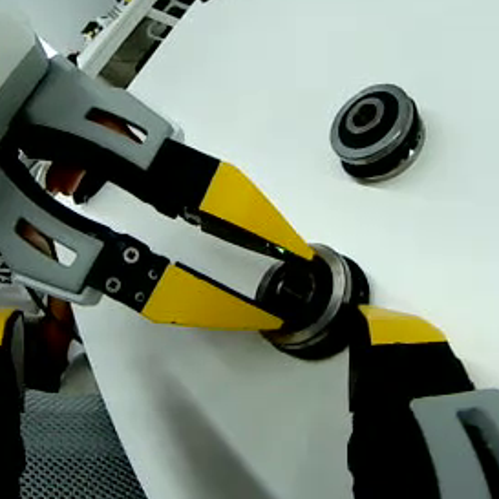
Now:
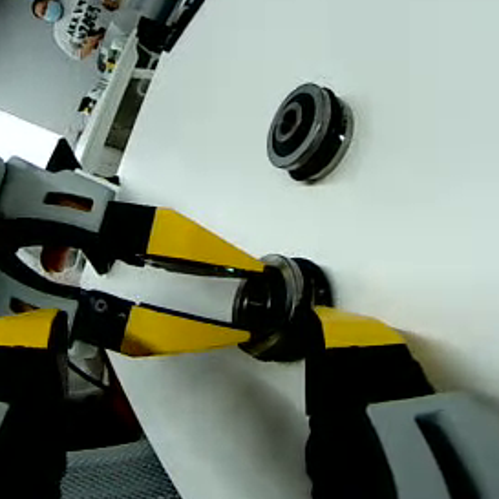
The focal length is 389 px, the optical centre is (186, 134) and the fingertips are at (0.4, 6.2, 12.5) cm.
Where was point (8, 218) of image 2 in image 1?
[37, 124]
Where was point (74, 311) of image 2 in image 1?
[94, 254]
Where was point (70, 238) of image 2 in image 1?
[107, 168]
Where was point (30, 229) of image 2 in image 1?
[60, 144]
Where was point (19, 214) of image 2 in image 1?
[52, 124]
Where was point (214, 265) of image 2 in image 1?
[266, 241]
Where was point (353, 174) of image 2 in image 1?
[414, 186]
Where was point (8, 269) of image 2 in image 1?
[21, 184]
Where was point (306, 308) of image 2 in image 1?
[353, 306]
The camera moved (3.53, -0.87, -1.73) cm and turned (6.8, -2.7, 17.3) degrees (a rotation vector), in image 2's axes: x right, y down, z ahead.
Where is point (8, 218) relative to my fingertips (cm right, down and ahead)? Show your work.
Match in image 1: (37, 124)
Lens distortion: too large to triangulate
Depth by eye ≈ 16.3 cm
Right of the camera ≈ -8.2 cm
Down from the camera ≈ 3.9 cm
Offset = (right, down, depth) - fingertips = (-8.2, 3.9, 16.3) - (0.4, 6.2, 12.5) = (-8.6, -2.3, 3.8) cm
If I closed now, would that point be between the fingertips? no
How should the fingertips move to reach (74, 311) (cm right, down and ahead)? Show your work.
Match in image 1: (94, 254)
Lens distortion: too large to triangulate
Depth by eye ≈ 13.7 cm
Right of the camera ≈ -4.4 cm
Down from the camera ≈ 7.0 cm
Offset = (right, down, depth) - fingertips = (-4.4, 7.0, 13.7) - (0.4, 6.2, 12.5) = (-4.8, 0.8, 1.2) cm
If I closed now, would that point be between the fingertips? maybe
